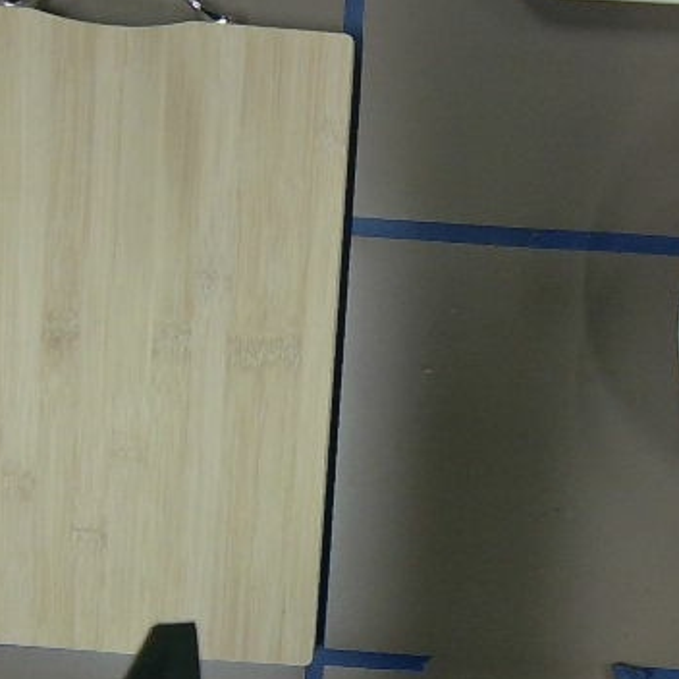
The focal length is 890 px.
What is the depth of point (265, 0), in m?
0.450
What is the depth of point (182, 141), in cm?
44.4
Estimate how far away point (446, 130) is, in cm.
45.9
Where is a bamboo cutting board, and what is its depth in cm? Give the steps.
Location: (105, 205)
Edges: (70, 646), (112, 27)
Apparent size = sqrt((112 - 70)^2 + (646 - 27)^2) = 620 px
True size: about 32.2 cm
Depth = focal length * true size / apparent size = 890 * 32.2 / 620 = 46.2 cm
